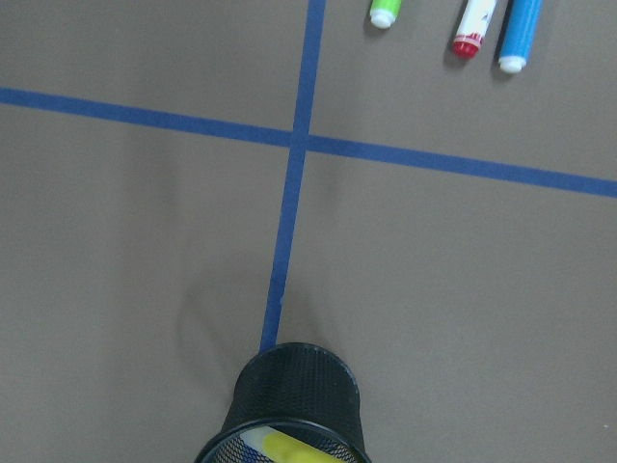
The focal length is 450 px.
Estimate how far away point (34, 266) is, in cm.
29.2
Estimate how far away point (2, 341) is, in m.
0.298
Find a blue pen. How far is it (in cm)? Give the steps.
Position in the image: (525, 19)
Endpoints: (506, 32), (533, 38)
Size in pixels = sqrt((533 - 506)^2 + (38 - 32)^2) = 28 px
Real size: about 1.6 cm
Depth = focal length * real size / size in pixels = 450 * 1.6 / 28 = 25.7 cm
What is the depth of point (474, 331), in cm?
30.1
